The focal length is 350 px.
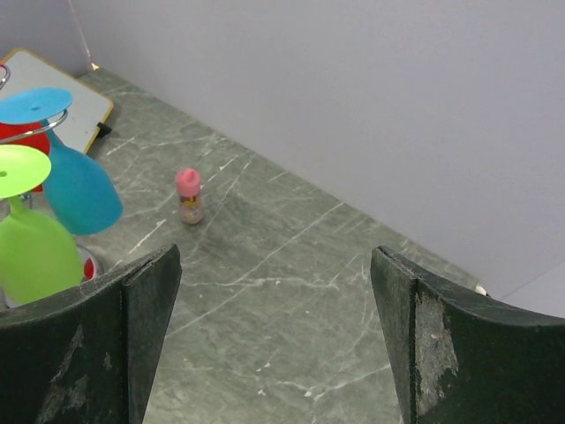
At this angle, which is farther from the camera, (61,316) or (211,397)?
(211,397)

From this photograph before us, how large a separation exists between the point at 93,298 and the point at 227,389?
518mm

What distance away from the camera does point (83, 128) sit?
0.762 metres

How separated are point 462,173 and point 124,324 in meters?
0.605

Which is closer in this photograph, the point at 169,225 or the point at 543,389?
the point at 543,389

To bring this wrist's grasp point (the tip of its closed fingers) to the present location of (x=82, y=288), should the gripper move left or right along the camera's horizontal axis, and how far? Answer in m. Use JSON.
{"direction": "left", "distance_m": 0.053}

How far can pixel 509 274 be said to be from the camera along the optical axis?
0.669m

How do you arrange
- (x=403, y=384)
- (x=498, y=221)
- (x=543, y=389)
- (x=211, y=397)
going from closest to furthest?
(x=543, y=389) < (x=403, y=384) < (x=211, y=397) < (x=498, y=221)

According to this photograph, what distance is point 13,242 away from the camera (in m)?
0.346

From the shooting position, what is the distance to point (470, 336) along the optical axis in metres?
0.073

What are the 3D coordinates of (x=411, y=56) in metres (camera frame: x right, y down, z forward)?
(0.182, -0.226, 0.511)

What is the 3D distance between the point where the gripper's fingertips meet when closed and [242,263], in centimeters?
53.0

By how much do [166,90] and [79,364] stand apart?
91.5 centimetres

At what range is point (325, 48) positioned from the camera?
0.578 meters

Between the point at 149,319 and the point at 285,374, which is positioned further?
the point at 285,374

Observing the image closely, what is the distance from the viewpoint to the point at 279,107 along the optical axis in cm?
71.8

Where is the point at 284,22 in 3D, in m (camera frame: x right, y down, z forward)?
(-0.008, -0.318, 0.588)

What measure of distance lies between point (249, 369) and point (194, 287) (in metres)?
0.172

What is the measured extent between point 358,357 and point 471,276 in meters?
0.317

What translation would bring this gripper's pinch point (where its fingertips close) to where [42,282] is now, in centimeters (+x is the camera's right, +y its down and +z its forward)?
(-26.5, 6.2, 22.4)

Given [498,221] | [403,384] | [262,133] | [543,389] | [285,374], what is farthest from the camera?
[262,133]

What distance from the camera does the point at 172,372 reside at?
1.755ft

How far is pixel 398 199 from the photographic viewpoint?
70.4cm

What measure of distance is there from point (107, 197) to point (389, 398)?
52.5 cm

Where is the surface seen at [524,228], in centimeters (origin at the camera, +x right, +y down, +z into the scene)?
(40.1, 3.2, 58.4)

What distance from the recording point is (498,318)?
0.229 ft

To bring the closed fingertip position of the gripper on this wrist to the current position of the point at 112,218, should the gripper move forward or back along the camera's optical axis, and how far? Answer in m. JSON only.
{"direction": "forward", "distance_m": 0.315}
